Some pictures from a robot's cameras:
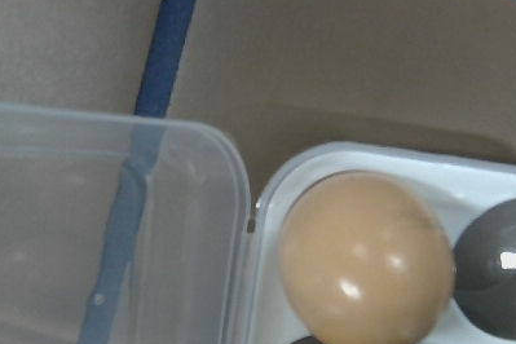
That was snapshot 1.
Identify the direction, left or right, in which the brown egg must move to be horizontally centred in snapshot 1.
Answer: left
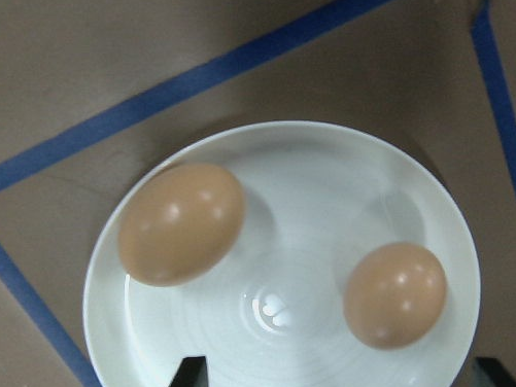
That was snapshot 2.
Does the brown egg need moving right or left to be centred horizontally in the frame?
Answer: right
